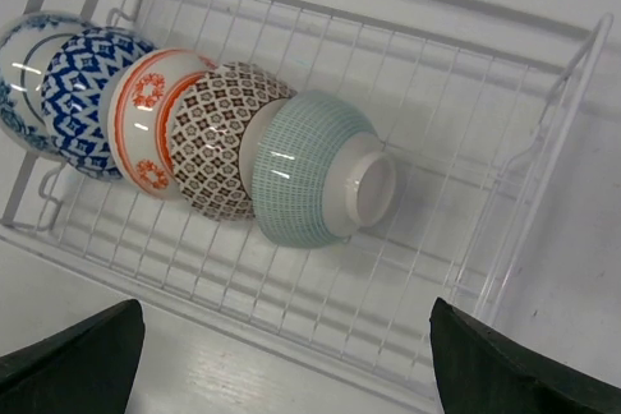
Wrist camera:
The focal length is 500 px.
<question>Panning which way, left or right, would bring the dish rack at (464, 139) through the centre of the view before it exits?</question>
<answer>right</answer>
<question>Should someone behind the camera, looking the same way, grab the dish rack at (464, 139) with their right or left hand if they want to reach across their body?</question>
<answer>left</answer>
